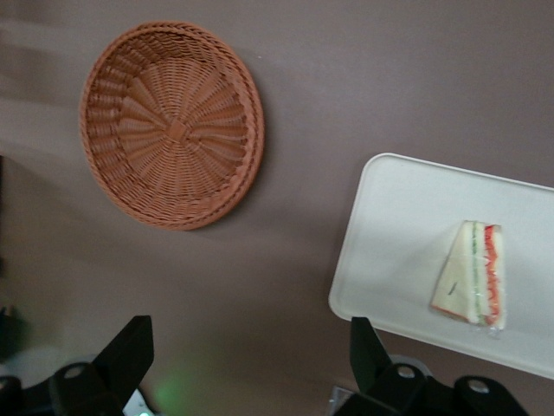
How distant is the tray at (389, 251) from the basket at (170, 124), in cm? 39.0 cm
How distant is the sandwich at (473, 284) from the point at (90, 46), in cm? 70.0 cm
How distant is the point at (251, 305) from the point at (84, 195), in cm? 35.7 cm
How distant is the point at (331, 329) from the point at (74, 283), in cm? 49.3 cm
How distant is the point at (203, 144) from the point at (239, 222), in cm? 13.4 cm
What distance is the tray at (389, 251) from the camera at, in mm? 505 mm
